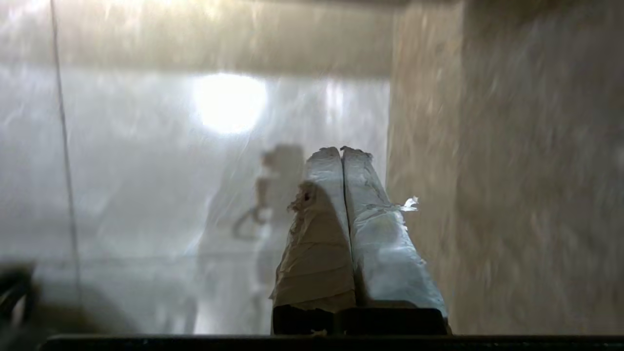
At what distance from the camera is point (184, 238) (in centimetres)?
54.2

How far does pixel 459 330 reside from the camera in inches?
15.89

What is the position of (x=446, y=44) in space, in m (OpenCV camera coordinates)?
(0.176, -0.178, 0.410)

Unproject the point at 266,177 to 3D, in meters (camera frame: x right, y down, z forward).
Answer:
(-0.084, -0.002, 0.551)

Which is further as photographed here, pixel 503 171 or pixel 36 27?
pixel 36 27

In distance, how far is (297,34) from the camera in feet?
1.716

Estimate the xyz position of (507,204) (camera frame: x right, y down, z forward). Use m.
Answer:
(0.198, 0.027, 0.317)

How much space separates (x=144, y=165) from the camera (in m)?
0.511

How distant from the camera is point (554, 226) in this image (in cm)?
26.6

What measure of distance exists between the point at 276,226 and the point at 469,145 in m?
0.348

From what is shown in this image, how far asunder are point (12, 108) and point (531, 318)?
725 mm

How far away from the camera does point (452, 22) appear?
39.8 cm

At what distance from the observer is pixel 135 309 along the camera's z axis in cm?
55.6

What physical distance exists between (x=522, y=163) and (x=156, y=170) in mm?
511

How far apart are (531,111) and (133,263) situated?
2.000 ft

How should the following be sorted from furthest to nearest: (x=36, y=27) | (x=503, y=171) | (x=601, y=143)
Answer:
(x=36, y=27) → (x=503, y=171) → (x=601, y=143)

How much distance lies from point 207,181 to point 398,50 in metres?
0.401

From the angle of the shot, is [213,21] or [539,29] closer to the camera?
[539,29]

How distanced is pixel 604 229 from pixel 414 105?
1.032 feet

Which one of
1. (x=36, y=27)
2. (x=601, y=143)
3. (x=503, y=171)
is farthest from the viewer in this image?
(x=36, y=27)

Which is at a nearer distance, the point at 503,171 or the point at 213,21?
the point at 503,171

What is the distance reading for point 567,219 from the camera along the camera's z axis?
253 millimetres

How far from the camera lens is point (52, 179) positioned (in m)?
0.490
